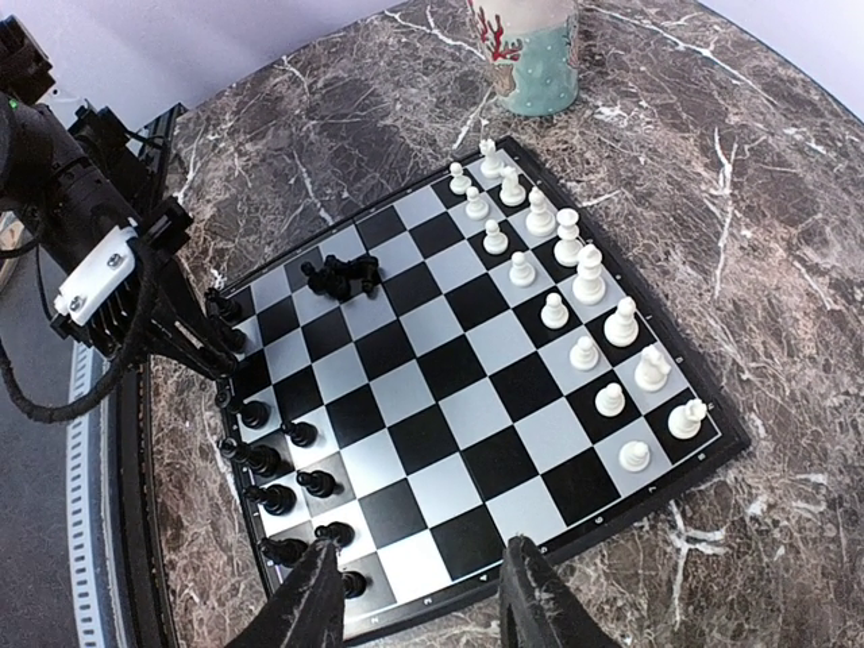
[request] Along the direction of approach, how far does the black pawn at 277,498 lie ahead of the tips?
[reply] 11.8 cm
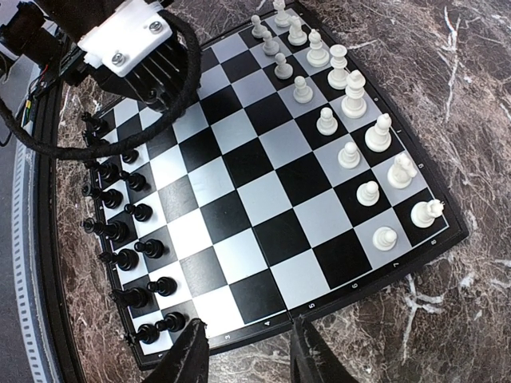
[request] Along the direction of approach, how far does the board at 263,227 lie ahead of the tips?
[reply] 10.1 cm
